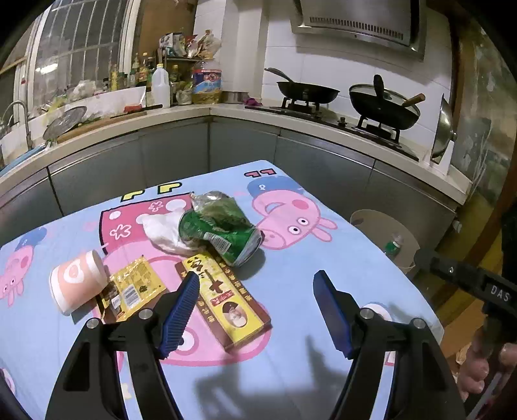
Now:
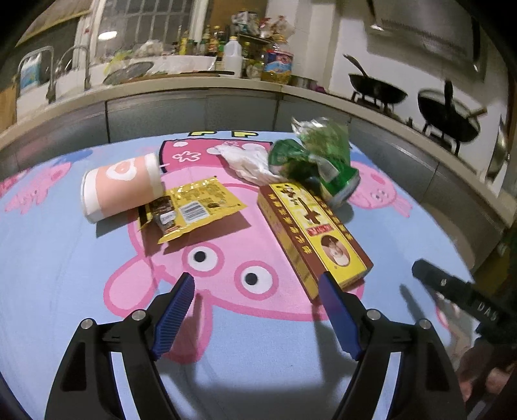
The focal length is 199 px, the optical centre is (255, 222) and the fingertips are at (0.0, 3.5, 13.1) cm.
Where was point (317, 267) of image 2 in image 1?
[219, 332]
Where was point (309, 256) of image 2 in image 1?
[213, 323]
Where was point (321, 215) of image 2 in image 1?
[223, 282]
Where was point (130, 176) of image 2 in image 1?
[81, 279]
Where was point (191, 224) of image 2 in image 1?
[131, 309]
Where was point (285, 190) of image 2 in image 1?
[195, 264]
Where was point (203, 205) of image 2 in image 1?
[136, 289]
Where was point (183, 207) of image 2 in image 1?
[124, 291]
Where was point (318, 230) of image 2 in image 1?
[220, 298]
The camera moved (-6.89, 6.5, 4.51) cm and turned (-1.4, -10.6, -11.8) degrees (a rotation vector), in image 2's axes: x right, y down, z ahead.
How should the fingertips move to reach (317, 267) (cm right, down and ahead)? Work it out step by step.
Match in image 1: (219, 332)
Lens distortion: too large to triangulate
Estimated depth ≈ 13.5 cm
Right of the camera ≈ 4.4 cm
Down from the camera ≈ 3.2 cm
Offset = (right, down, depth) - fingertips = (4.4, 3.2, 13.5) - (0.0, 3.5, 13.1) = (4.4, -0.3, 0.4) cm
Would closing now pinch that exact spot? maybe
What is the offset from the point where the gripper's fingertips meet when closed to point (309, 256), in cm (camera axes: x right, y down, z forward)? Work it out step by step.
Match in image 1: (213, 323)
Lens distortion: too large to triangulate
Estimated depth ≈ 14.2 cm
Right of the camera ≈ 4.0 cm
Down from the camera ≈ 2.5 cm
Offset = (right, down, depth) - fingertips = (4.0, 2.5, 14.2) - (0.0, 3.5, 13.1) = (4.0, -1.0, 1.1) cm
Would closing now pinch that exact spot? maybe
